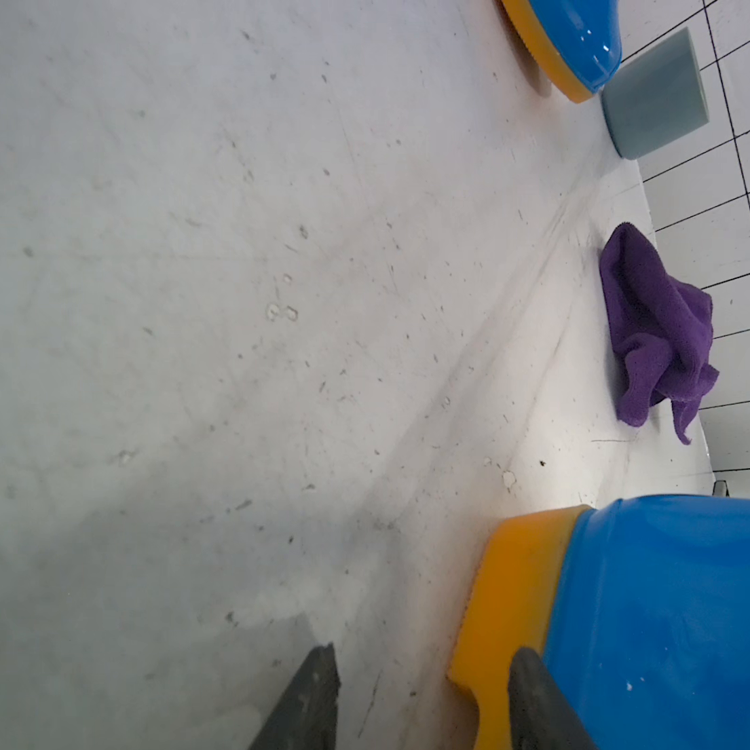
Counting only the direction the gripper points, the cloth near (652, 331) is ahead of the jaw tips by 0.232m.
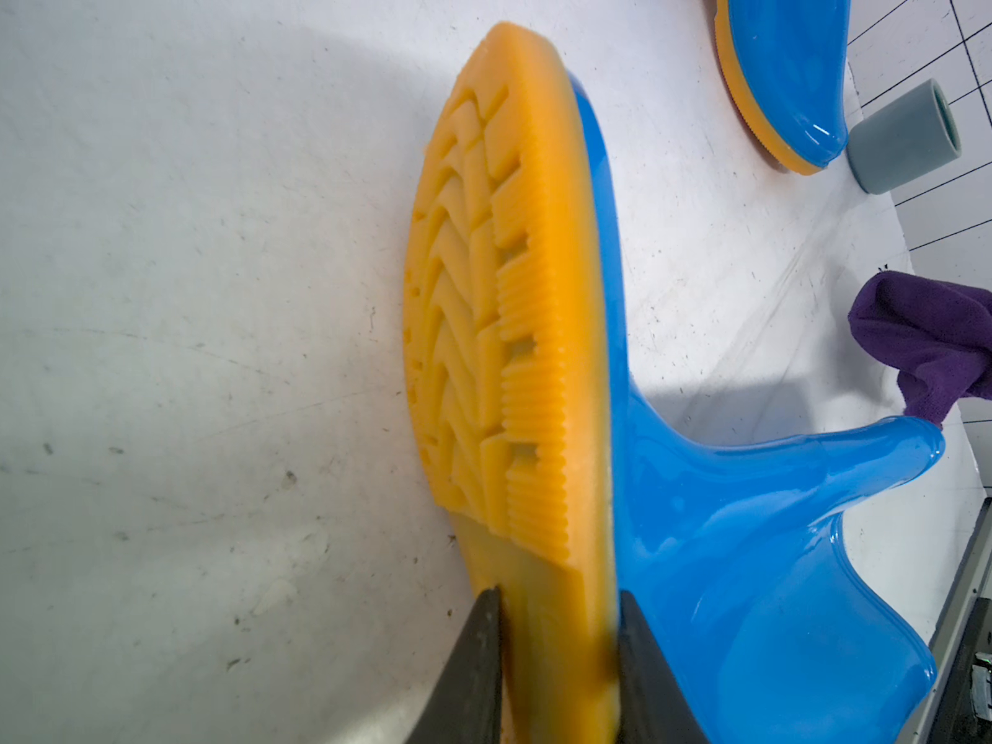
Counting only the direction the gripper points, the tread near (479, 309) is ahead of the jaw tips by 0.009m.
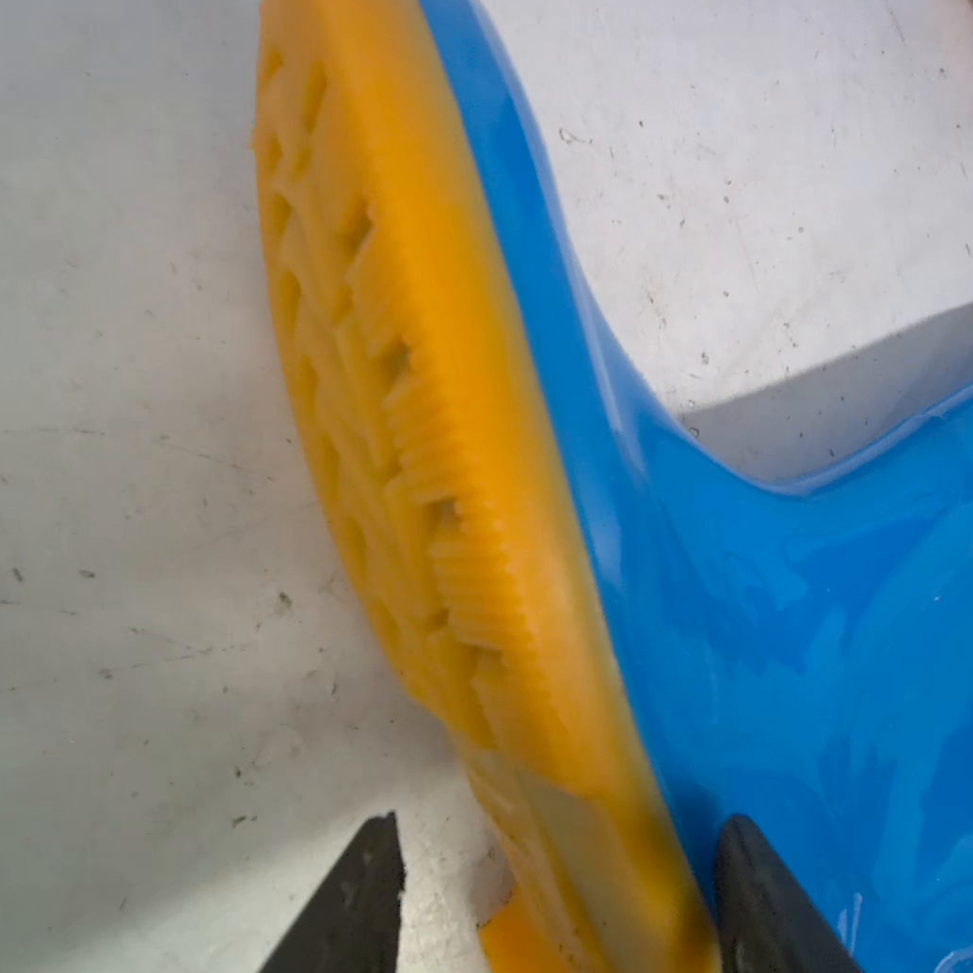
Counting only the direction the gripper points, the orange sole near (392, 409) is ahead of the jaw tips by 0.008m.
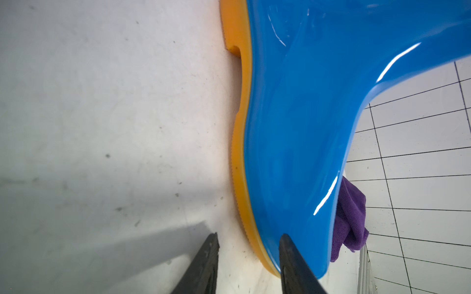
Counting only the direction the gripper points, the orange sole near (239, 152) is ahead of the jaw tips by 0.028m.
